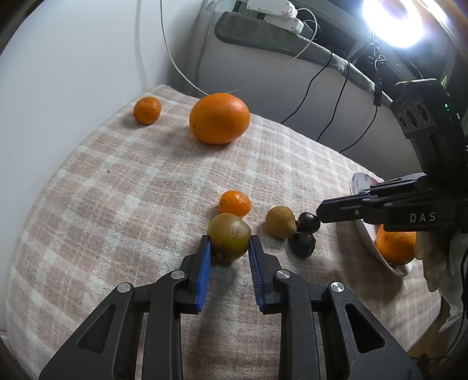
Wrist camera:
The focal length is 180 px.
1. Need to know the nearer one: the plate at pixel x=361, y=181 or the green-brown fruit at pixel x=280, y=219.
The green-brown fruit
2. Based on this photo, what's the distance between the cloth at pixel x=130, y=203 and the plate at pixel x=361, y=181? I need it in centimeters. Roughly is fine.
31 cm
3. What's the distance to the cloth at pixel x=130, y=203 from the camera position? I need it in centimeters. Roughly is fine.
13 cm
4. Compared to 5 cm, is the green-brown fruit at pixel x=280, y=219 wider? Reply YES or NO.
NO
